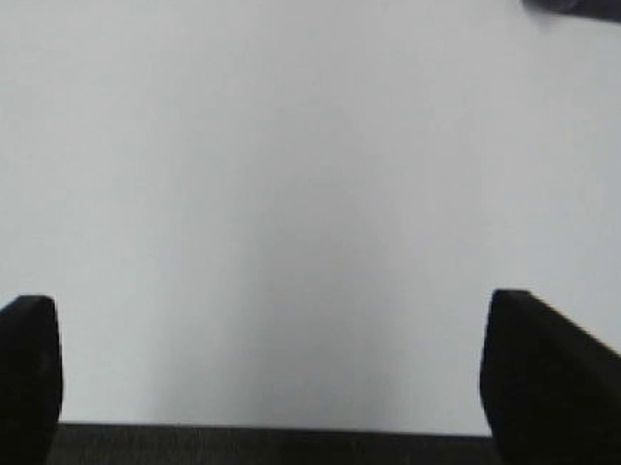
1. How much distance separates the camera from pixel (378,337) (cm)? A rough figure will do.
about 33 cm
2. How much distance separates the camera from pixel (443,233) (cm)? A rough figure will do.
about 35 cm
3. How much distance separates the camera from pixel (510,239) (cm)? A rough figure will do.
about 35 cm
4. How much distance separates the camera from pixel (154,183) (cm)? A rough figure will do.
about 33 cm
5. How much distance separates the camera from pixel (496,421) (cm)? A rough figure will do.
about 12 cm
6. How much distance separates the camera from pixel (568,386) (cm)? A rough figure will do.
about 10 cm
